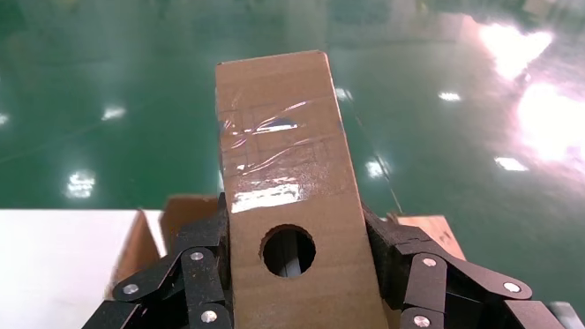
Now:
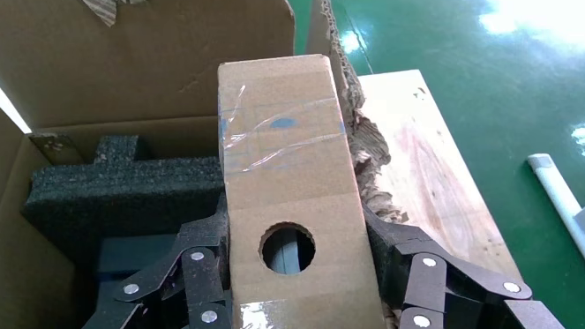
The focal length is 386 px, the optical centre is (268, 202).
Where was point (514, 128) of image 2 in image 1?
[535, 275]
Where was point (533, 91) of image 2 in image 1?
[550, 241]
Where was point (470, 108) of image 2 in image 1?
[492, 253]
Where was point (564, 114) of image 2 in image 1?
[581, 265]
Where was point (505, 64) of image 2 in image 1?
[522, 214]
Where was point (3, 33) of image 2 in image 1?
[185, 223]
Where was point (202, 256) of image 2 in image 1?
on the gripper
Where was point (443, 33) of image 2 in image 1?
[464, 182]
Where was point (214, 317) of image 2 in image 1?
on the gripper
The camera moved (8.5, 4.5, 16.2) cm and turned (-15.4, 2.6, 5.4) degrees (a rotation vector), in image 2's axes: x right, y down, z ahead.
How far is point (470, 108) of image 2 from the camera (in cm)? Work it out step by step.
Match in image 1: (492, 253)
Lens distortion: small
Corrected for the turn = (492, 253) rotated by (15.4, -2.6, -5.4) degrees = (470, 129)
Shift in y = 129 - 108 = 21 px
Pixels from centre = 129 - 202 = -73 px
Depth = (focal length · move down - pixels from centre · move ahead) / shift = (386 · 4.5 - (-73) · 16.2) / 21 = (1737 - (-1182.6)) / 21 = 2919.6 / 21 = 139.0 cm
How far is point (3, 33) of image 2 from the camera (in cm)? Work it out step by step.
Match in image 1: (185, 223)
Lens distortion: small
Corrected for the turn = (185, 223) rotated by (15.4, -2.6, -5.4) degrees = (162, 127)
Shift in x = 162 - 3 = 159 px
Pixels from centre = 162 - 268 = -106 px
Depth = (focal length · move right - pixels from centre · move ahead) / shift = (386 · 8.5 - (-106) · 16.2) / 159 = (3281 - (-1717.2)) / 159 = 4998.2 / 159 = 31.4 cm
